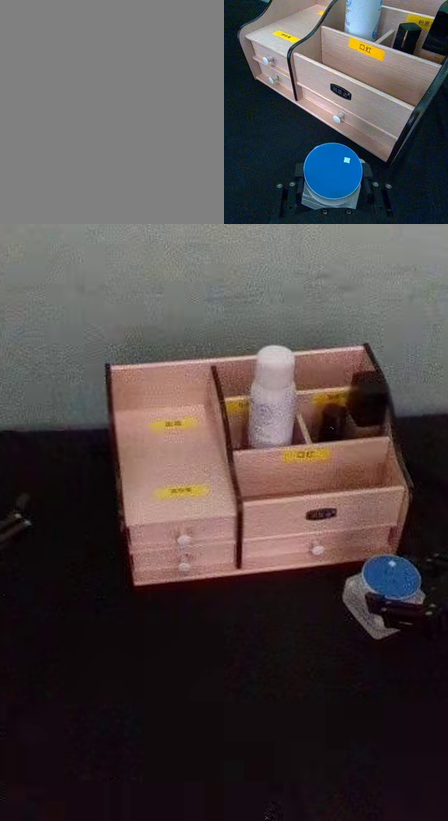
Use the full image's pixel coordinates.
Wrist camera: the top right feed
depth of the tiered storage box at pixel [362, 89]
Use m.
0.19 m

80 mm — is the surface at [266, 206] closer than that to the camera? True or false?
false

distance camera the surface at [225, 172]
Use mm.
219 mm

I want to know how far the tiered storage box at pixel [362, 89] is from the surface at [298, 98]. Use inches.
5 in

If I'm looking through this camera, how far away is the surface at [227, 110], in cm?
28 cm

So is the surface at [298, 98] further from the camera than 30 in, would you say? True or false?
false

